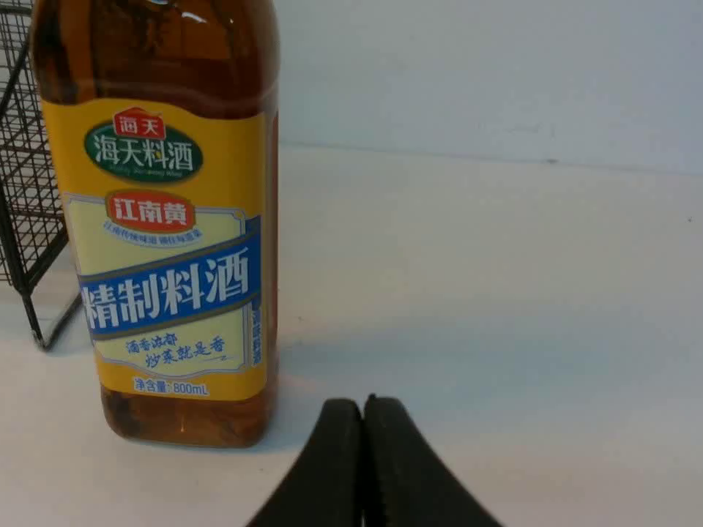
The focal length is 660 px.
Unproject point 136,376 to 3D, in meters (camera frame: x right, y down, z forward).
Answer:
(-0.090, 0.047, 0.277)

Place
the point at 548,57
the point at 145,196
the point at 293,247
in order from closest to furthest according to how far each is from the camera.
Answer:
1. the point at 145,196
2. the point at 293,247
3. the point at 548,57

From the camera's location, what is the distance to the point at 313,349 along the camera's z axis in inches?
14.59

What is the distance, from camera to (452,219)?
501 mm

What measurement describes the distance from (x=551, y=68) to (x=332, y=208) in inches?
8.31

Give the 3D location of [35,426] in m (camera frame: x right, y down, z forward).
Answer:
(-0.150, 0.077, 0.313)

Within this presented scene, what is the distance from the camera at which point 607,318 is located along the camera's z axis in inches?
16.23

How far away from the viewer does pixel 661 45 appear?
522 millimetres

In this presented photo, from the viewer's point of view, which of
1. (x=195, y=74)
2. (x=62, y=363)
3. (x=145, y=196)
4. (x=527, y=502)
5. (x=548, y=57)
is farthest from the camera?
(x=548, y=57)

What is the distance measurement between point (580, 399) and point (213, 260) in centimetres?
21.7

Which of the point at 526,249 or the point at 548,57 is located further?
the point at 548,57

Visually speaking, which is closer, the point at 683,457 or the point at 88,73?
the point at 88,73

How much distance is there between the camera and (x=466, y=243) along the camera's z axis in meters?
0.47

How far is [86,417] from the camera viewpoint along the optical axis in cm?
32.0

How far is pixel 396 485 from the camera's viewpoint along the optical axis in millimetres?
84

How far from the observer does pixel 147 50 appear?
19.5 centimetres

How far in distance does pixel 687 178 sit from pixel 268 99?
0.49 metres

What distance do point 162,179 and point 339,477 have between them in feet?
0.52

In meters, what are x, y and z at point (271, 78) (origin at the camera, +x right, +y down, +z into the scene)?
(-0.025, -0.059, 0.211)

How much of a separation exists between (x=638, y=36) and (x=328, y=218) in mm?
277

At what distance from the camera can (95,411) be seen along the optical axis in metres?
0.32

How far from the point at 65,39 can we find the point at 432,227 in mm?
332

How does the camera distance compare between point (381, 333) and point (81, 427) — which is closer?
point (81, 427)
